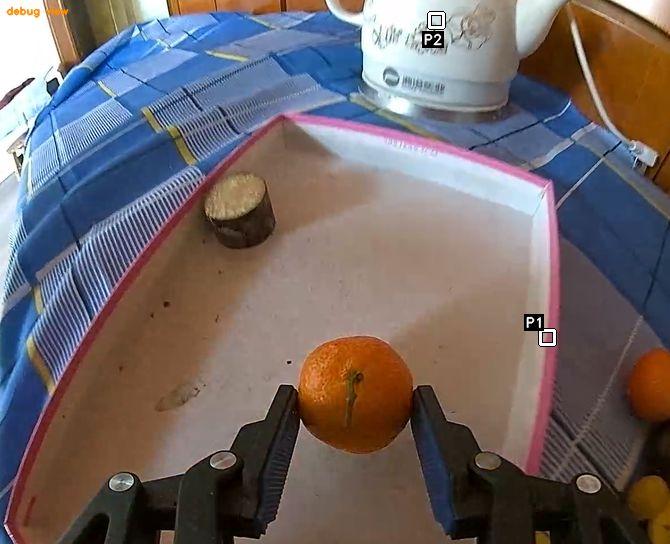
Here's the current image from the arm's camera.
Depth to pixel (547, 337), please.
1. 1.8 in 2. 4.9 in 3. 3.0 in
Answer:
2
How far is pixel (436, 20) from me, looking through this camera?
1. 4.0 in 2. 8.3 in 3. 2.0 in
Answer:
2
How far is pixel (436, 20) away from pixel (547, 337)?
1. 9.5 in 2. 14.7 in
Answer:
1
